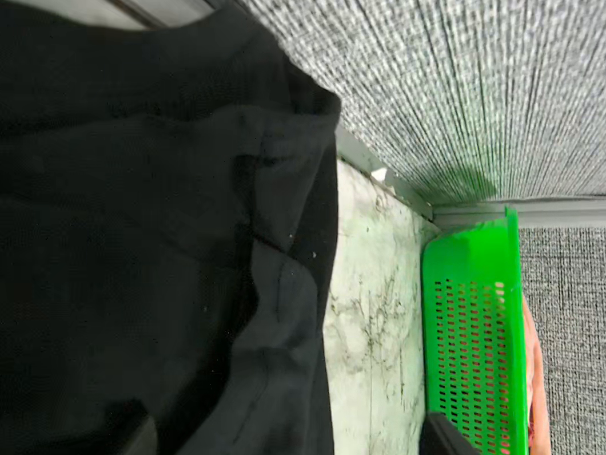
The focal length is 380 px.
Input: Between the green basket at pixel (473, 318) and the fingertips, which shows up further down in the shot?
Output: In the shot, the fingertips appear further down.
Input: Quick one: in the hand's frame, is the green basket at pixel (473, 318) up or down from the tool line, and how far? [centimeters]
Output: Go 18.1 centimeters down.
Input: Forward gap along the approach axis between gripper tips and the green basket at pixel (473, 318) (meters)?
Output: Around 0.244 meters to go.
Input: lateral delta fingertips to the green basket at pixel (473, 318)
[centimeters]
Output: 19.7 centimeters right.
